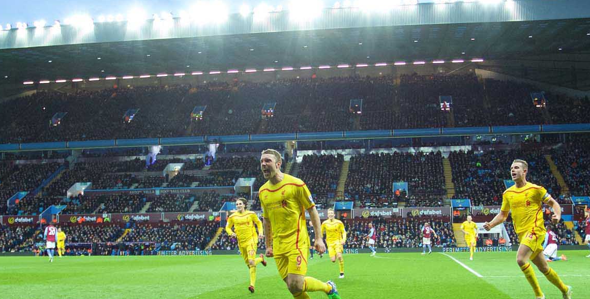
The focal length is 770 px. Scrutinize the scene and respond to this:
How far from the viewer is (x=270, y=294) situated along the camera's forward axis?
15.5 m

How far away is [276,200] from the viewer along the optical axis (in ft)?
29.2

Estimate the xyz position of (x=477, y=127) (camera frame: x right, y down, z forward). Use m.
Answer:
(13.90, -1.74, 60.01)

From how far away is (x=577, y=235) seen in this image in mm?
46515

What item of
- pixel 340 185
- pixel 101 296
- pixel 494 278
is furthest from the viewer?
pixel 340 185

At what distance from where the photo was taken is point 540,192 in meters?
11.3

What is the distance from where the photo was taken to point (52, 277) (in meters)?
22.2

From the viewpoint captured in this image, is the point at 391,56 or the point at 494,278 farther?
the point at 391,56

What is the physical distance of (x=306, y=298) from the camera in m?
8.81

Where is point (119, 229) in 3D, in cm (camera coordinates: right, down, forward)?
(-1180, 537, 5194)

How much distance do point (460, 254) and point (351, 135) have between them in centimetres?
2562

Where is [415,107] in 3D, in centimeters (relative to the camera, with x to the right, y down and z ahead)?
(972, -343, 6343)

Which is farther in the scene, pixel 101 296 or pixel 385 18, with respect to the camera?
pixel 385 18

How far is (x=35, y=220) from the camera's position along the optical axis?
54.2m

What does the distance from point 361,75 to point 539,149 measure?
17434 millimetres

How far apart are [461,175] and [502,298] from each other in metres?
43.4

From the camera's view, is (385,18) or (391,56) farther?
(391,56)

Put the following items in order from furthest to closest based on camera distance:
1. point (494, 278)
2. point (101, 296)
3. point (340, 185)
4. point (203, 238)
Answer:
1. point (340, 185)
2. point (203, 238)
3. point (494, 278)
4. point (101, 296)

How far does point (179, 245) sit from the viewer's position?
46563 mm

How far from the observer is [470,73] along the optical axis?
67031mm

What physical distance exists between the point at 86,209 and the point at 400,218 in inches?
875

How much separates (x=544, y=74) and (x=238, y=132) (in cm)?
2572

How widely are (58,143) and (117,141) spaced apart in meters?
5.28
